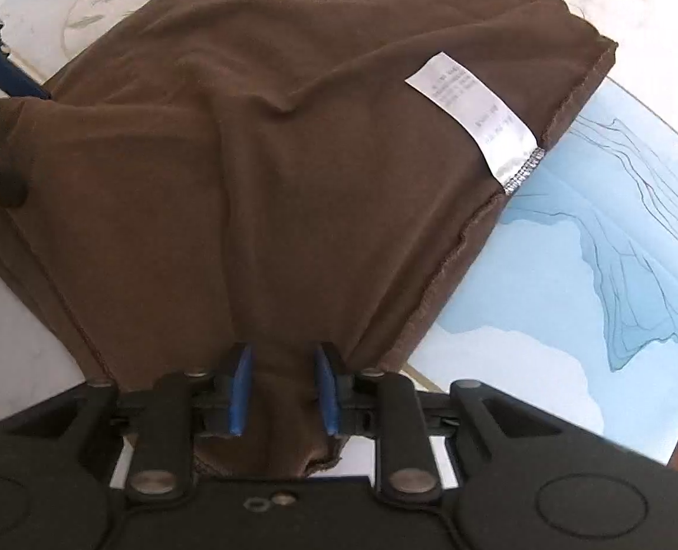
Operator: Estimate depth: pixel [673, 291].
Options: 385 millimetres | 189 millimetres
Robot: 189 millimetres
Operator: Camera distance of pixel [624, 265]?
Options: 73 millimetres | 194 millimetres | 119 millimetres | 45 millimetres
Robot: 194 millimetres
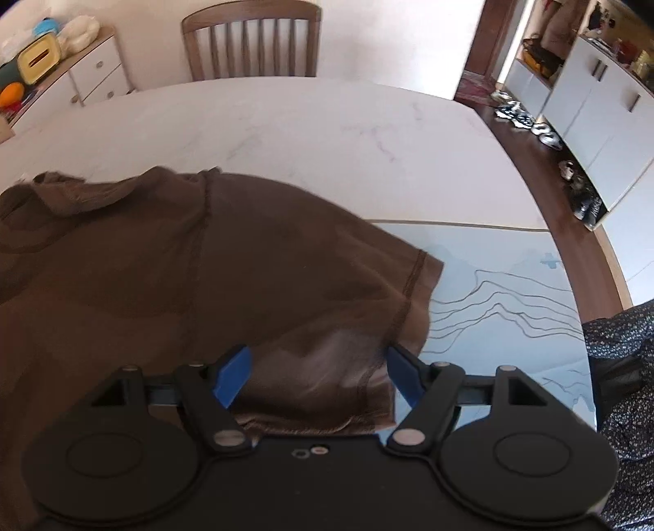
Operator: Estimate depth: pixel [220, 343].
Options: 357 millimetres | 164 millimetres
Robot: 164 millimetres
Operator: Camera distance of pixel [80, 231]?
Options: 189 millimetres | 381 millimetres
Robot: 189 millimetres
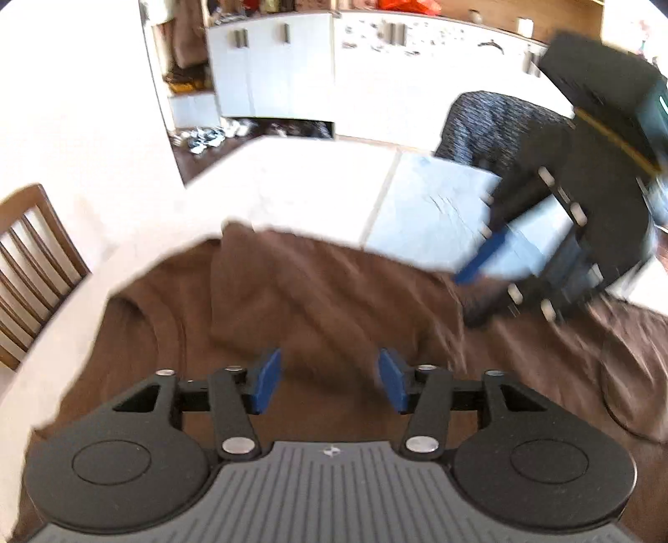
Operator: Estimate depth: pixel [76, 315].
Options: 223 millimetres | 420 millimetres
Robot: 223 millimetres
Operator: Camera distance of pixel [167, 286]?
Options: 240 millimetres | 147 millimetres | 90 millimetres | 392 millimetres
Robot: 240 millimetres
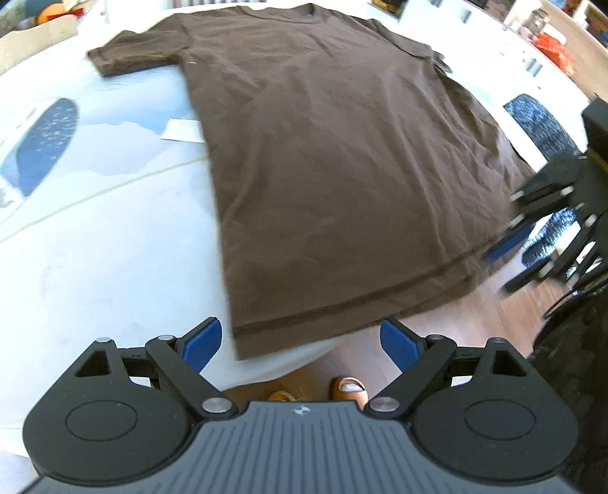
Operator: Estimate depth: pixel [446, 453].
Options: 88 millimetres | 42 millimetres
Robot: 42 millimetres
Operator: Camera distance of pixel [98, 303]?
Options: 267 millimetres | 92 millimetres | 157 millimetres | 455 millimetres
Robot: 157 millimetres
